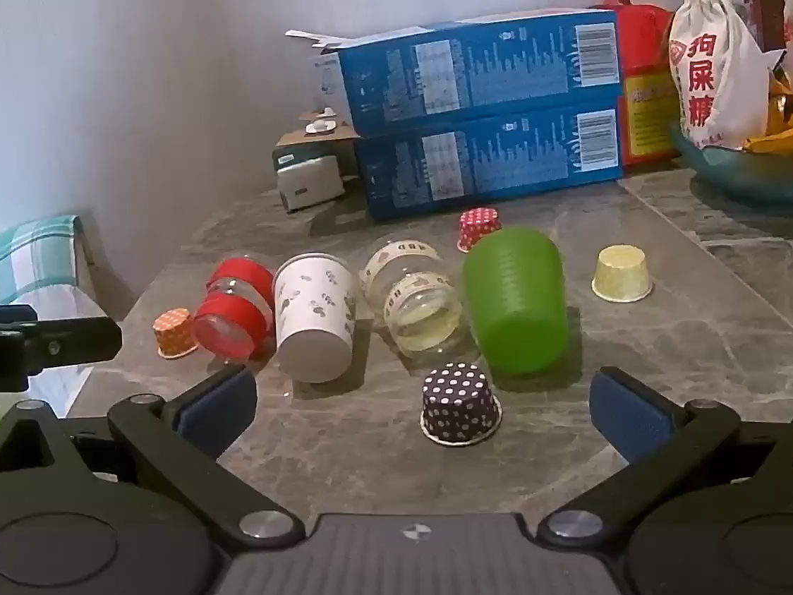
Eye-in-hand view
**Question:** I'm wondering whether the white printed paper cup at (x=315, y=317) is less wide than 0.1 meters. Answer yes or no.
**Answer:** Yes

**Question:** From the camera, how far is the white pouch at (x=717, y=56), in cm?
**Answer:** Looks like 44.1 centimeters.

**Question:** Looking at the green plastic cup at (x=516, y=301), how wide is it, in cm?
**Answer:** That'd be about 6.4 centimeters.

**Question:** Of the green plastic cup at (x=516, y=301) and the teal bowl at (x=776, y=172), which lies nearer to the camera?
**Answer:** It's the green plastic cup.

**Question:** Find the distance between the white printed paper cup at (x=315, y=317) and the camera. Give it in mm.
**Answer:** 351 millimeters from the camera.

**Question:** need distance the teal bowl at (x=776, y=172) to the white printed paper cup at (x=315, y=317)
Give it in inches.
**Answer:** Around 16.5 inches, point to point.

